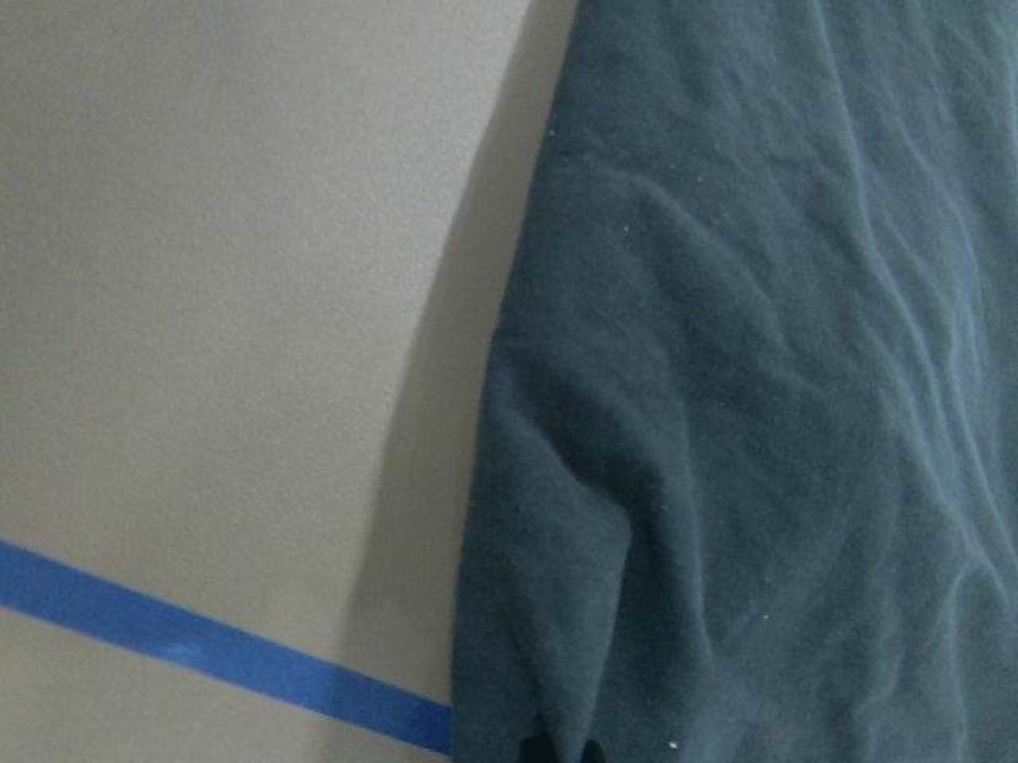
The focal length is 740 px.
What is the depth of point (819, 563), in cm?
20.7
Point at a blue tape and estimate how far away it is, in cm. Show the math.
Position in the image: (43, 588)
Endpoints: (213, 677), (232, 627)
Size in pixels = √((232 - 213)² + (677 - 627)²) = 53 px
Physical size ≈ 1.0 cm
Depth = focal length × physical size / size in pixels = 740 × 1.0 / 53 = 14.0 cm
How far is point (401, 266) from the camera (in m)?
0.16
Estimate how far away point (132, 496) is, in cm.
13.4
